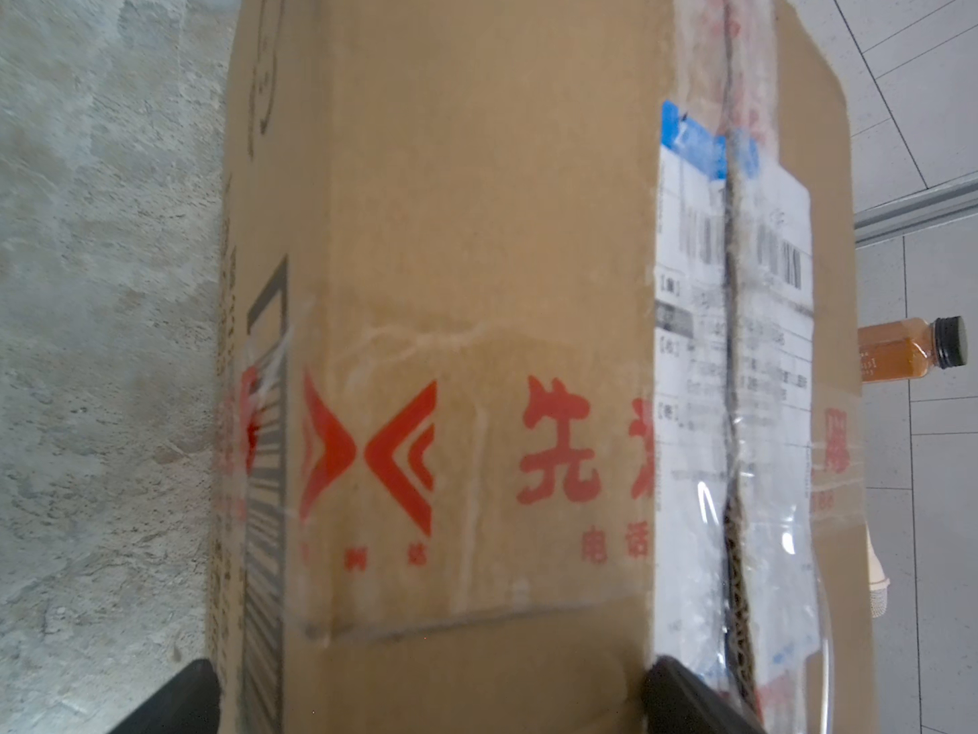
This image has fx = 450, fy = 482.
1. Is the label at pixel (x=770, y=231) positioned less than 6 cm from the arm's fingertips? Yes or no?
No.
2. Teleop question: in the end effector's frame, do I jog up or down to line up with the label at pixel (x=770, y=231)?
Up.
